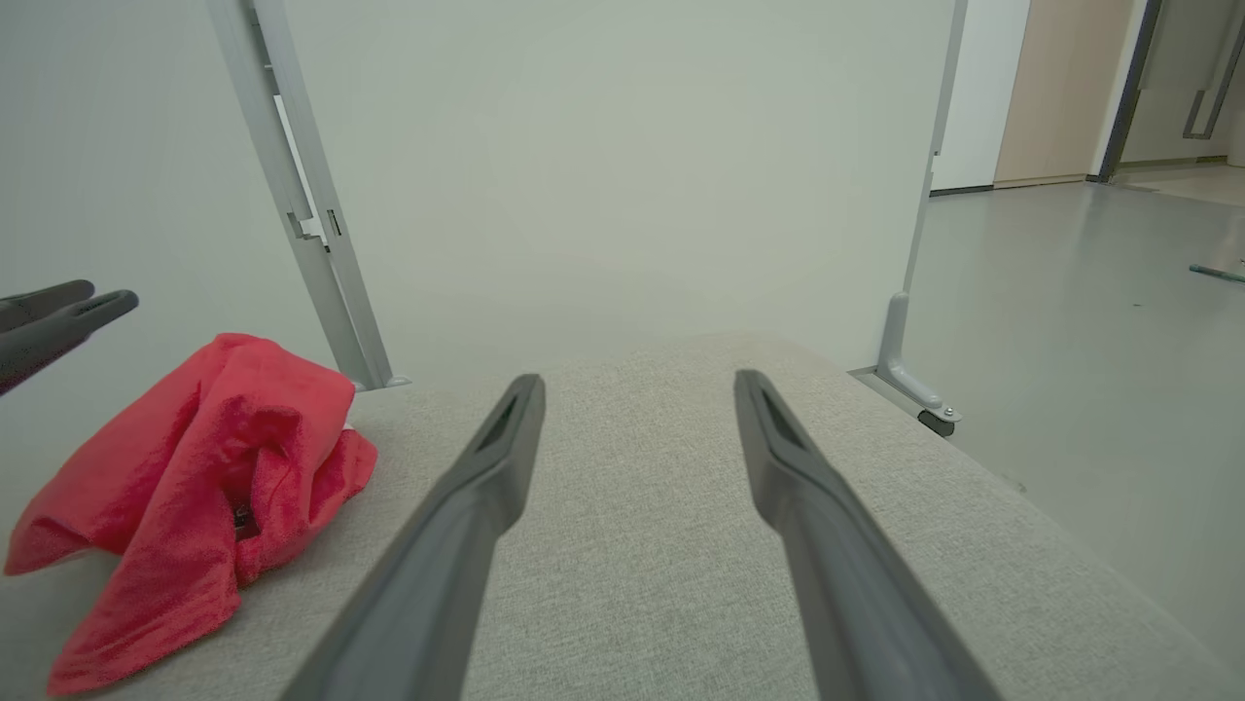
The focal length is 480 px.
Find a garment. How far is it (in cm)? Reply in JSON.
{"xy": [195, 467], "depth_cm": 23.1}
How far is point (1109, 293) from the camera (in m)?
1.498
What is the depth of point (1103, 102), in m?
2.854
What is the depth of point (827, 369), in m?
0.474
